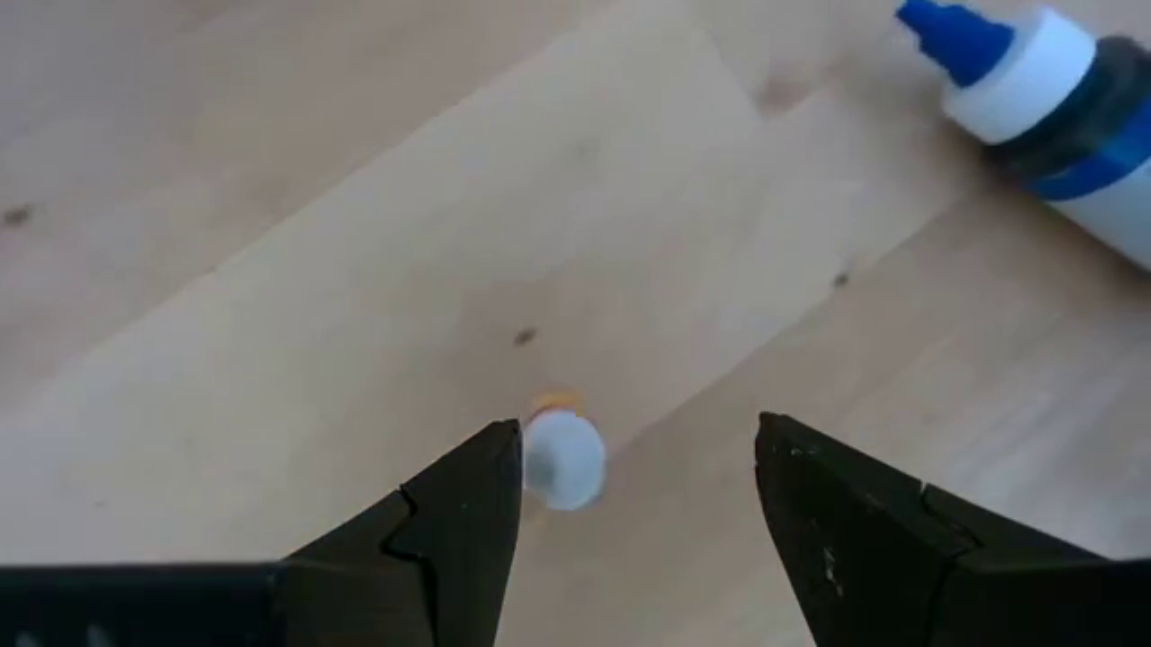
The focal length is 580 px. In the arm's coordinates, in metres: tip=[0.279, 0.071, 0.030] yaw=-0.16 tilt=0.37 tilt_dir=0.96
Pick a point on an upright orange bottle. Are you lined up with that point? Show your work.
Upright orange bottle: pixel (562, 457)
Where the gripper would land: (597, 403)
Gap right in the picture ≈ -0.013 m
Gap up in the picture ≈ -0.006 m
Picture right, in the arm's axes = (cos(yaw), sin(yaw)) = (cos(-0.16), sin(-0.16)) = (0.987, -0.159)
Picture up, in the arm's axes = (-sin(yaw), cos(yaw)) = (0.159, 0.987)
Move = gap right × picture right + gap up × picture up = -0.013 × (0.987, -0.159) + (-0.006) × (0.159, 0.987) = (-0.014, -0.004) m
New position = tip + move = (0.279, 0.071) + (-0.014, -0.004) = (0.265, 0.067) m
Length of the move = √((-0.014)² + (-0.004)²) = 0.015 m
Lined up (within 0.02 m)? 0.015 < 0.02, so yes
